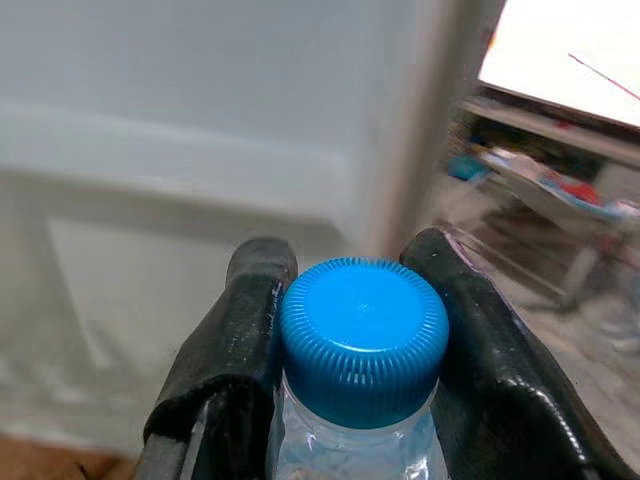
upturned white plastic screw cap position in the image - Not in the image
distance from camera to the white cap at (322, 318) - No white cap in this image
blue cap pixel - (362, 329)
